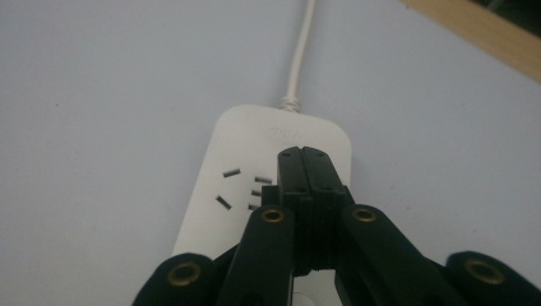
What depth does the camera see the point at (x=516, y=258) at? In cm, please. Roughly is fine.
15 centimeters or so.

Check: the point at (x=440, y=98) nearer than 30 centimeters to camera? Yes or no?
yes

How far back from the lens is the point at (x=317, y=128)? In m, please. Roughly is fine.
Maybe 0.14 meters.

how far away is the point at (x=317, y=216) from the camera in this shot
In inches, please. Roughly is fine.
Around 3 inches.

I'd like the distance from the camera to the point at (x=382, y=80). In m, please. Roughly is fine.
Maybe 0.20 meters.

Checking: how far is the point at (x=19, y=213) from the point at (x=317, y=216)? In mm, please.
roughly 149 millimeters

